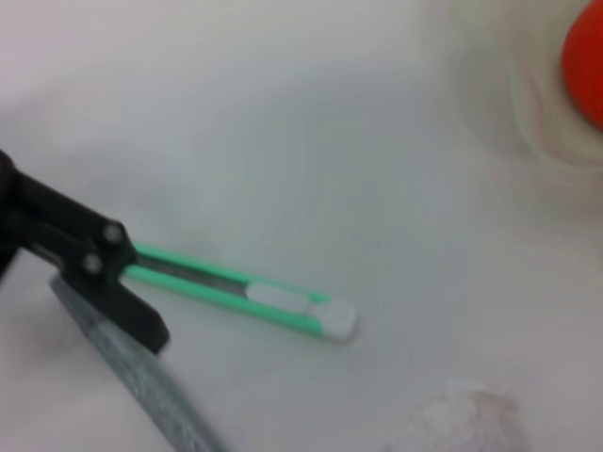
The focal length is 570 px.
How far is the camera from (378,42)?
12.50 inches

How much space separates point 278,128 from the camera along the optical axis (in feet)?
0.97

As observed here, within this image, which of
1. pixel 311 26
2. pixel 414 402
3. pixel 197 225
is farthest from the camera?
pixel 311 26

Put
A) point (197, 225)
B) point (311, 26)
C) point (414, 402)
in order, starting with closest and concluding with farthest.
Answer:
point (414, 402), point (197, 225), point (311, 26)

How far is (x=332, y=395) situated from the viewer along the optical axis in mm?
232

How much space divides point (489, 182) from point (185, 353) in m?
0.16

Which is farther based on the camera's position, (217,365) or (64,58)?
(64,58)

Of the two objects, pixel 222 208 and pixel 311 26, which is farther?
pixel 311 26

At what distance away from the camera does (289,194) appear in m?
0.28

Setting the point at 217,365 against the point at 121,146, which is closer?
the point at 217,365

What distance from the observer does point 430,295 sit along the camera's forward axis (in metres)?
0.25

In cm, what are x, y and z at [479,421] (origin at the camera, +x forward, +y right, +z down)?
(22.1, 6.6, 7.5)

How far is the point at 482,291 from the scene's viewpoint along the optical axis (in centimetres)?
24.5

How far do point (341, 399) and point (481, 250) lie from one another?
0.09 meters

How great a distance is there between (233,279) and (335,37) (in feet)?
0.51

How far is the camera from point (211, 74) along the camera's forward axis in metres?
0.32

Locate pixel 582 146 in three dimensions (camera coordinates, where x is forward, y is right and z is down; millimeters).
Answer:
(267, 127, -38)

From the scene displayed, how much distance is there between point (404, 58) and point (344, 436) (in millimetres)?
197

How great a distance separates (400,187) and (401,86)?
6.3 centimetres

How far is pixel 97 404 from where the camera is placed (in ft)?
0.79

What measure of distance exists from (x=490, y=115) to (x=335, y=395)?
15.7 cm

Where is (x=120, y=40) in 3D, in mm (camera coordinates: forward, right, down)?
(339, -110, -110)

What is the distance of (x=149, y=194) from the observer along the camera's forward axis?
0.29m
